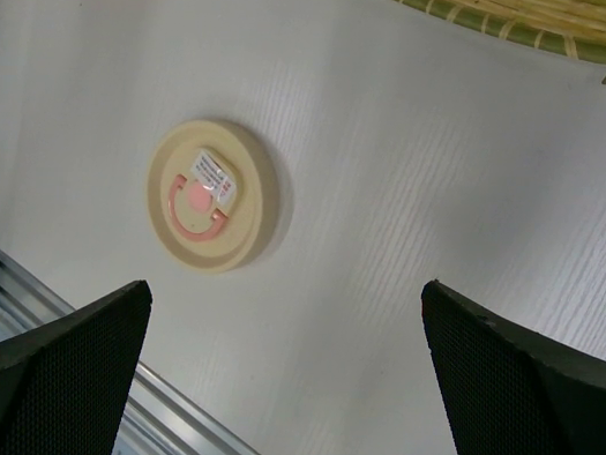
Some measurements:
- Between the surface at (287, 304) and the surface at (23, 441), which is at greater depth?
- I think the surface at (287, 304).
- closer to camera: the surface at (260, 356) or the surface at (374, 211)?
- It looks like the surface at (374, 211) is nearer.
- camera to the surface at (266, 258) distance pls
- It's roughly 33.4 cm from the lens.
